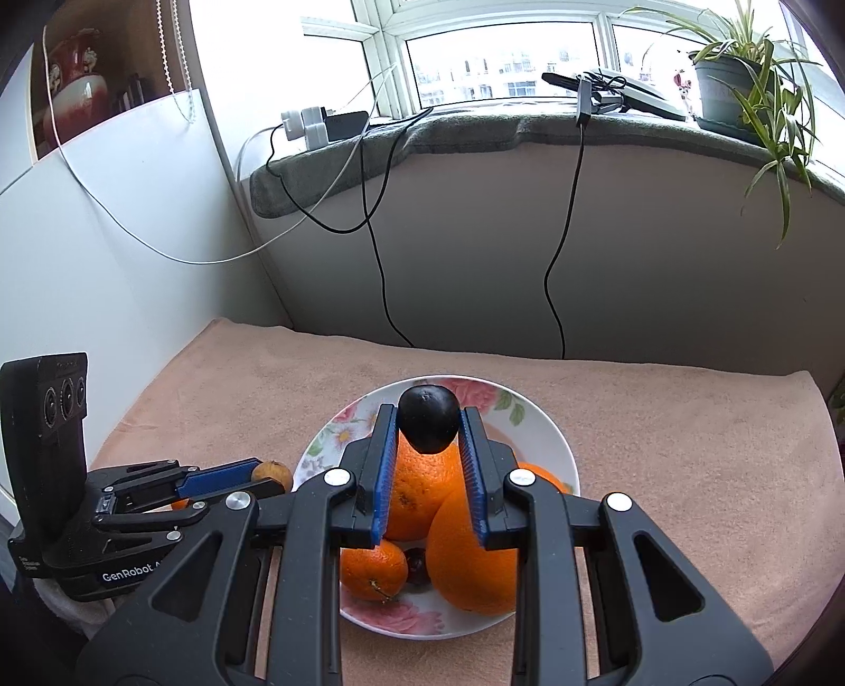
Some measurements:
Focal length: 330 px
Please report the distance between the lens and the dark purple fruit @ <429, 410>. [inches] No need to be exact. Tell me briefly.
4 inches, roughly.

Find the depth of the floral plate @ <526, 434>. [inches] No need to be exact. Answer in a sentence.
The camera is 8 inches from the floral plate @ <526, 434>.

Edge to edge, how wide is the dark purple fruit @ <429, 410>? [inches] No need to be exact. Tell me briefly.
About 1 inch, judging by the image.

